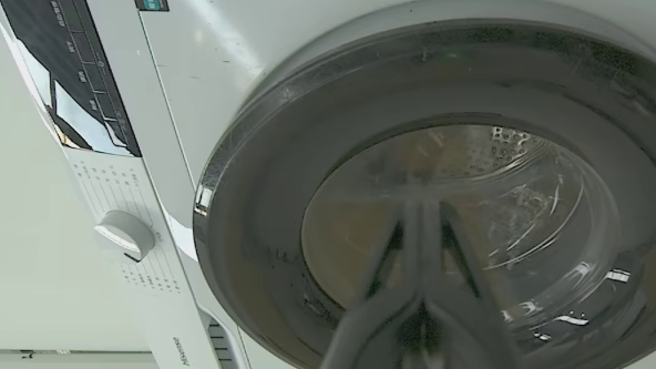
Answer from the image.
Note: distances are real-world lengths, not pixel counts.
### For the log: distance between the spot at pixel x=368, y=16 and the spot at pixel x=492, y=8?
3.5 inches

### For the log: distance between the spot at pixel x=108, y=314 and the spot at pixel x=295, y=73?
51.7 inches

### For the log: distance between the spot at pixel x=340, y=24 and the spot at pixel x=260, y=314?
11.6 inches

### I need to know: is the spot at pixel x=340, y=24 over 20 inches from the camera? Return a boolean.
false

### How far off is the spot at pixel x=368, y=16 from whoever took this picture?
15.5 inches

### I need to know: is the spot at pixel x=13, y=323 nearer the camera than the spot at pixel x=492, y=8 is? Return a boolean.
false

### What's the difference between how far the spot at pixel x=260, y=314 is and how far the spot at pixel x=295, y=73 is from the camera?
7.0 inches

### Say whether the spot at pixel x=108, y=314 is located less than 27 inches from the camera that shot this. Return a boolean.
false

